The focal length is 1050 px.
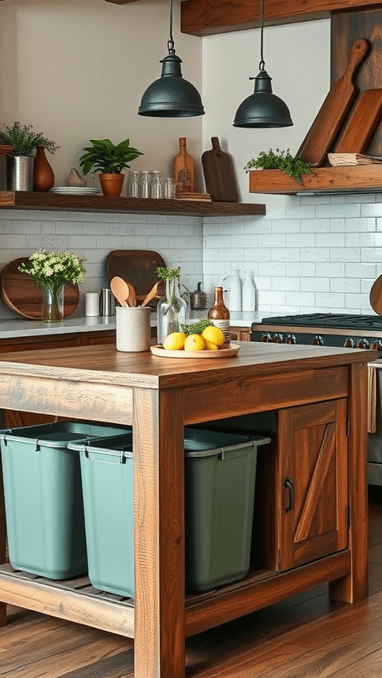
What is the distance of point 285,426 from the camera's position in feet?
12.7

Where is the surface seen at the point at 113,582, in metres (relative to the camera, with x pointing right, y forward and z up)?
(-0.27, 3.64, -0.84)

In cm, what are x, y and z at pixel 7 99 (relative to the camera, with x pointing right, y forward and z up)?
(-111, 631, 145)

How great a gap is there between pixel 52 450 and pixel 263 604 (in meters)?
0.95

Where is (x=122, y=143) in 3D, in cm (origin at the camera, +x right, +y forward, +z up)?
(-44, 675, 126)

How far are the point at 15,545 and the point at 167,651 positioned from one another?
82cm

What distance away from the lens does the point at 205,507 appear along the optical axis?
3603 millimetres

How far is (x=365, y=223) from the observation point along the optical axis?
684 cm

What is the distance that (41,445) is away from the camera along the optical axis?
3.75 metres

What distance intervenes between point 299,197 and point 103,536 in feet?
13.3

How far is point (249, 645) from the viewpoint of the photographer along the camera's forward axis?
3.75m

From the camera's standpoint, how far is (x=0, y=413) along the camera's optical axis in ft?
13.3

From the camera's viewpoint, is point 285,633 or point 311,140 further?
point 311,140

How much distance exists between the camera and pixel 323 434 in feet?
13.3

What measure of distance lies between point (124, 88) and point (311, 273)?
179cm

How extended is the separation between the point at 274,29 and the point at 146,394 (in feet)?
15.0

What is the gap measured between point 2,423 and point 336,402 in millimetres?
1299

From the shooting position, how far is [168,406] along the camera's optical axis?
3.37 metres

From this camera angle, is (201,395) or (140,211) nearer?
(201,395)

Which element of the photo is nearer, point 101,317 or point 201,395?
point 201,395

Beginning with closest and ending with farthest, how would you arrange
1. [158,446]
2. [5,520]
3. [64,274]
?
[158,446]
[5,520]
[64,274]

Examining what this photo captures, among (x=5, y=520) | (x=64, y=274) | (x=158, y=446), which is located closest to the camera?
(x=158, y=446)

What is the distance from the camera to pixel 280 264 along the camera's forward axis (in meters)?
7.33
